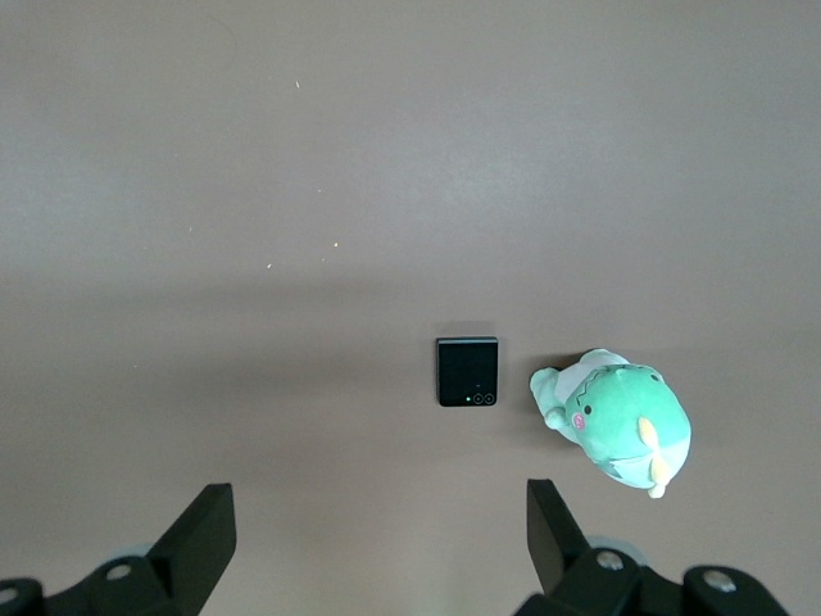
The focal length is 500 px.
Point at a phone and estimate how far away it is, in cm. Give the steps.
Position in the image: (467, 371)
Edge pixels: (466, 338), (466, 406)
Apparent size = 406 - 338 = 68 px
Real size: about 8.2 cm
Distance from the camera = focal length * real size / apparent size = 500 * 8.2 / 68 = 60.3 cm
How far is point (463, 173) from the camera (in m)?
0.561
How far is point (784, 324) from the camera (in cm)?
59.3
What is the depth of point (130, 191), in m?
0.561
